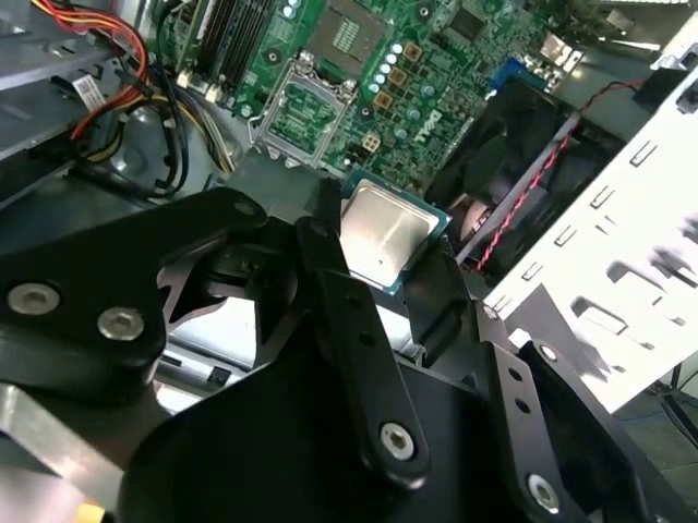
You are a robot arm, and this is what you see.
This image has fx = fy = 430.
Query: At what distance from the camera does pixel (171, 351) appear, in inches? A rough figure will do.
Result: Estimated at 10 in.
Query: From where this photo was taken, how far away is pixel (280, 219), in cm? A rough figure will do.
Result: That's 12 cm.
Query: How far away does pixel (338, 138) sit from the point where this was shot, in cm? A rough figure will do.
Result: I'd estimate 33 cm.
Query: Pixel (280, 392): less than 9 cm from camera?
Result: yep
